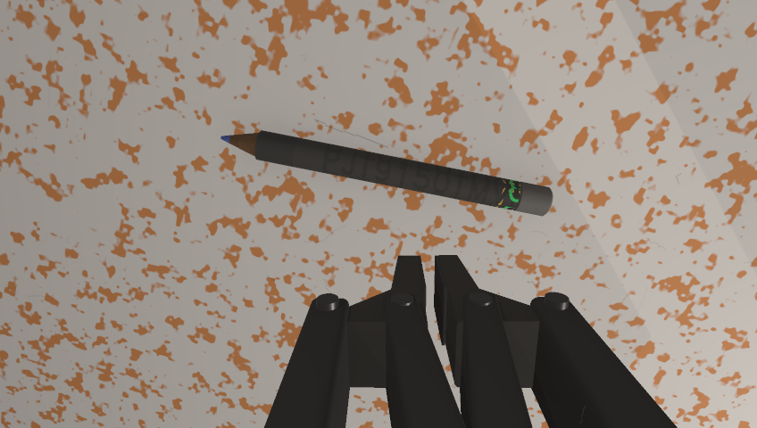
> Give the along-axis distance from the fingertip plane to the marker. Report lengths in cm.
6.3 cm
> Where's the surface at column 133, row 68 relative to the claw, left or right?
left
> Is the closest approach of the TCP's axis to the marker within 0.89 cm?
no
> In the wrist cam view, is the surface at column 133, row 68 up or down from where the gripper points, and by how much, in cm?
up 5.8 cm
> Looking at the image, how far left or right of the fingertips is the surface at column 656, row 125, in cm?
right 9.7 cm
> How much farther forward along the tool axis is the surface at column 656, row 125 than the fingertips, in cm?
7.1 cm
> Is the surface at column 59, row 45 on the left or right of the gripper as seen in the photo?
left
